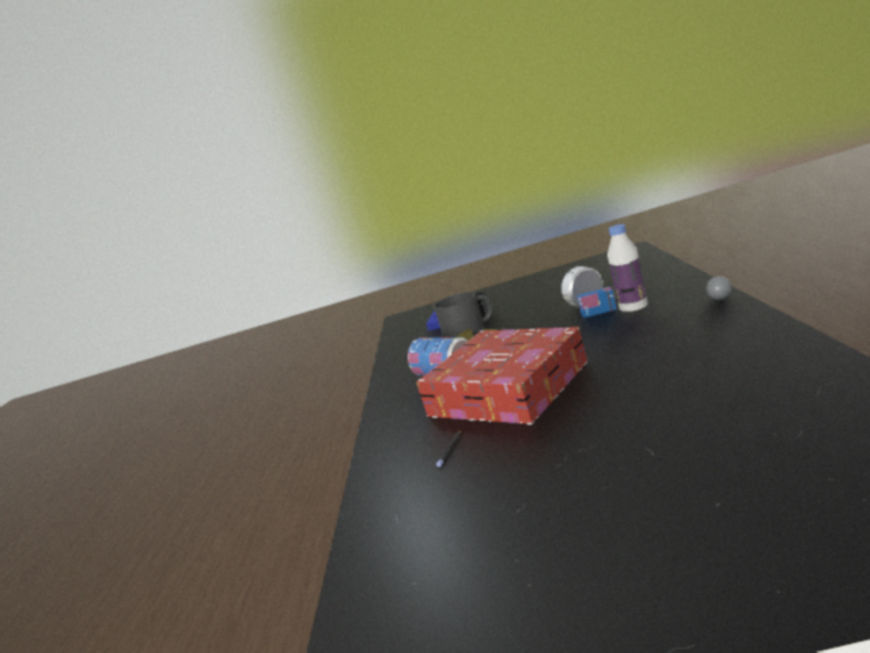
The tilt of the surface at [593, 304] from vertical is 0°.
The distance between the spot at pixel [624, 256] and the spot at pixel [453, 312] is 36 cm.
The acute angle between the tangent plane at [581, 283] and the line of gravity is 1°.
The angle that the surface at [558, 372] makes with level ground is 90°.
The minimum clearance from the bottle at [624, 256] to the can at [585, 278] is 6 cm.
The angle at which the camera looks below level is 17°.
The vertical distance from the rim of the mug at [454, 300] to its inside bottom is 8 cm.
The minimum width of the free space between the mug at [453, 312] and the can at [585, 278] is 16 cm.
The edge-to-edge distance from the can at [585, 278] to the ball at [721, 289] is 22 cm.
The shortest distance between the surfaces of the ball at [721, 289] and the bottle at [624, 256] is 11 cm.
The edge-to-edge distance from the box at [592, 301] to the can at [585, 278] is 2 cm.
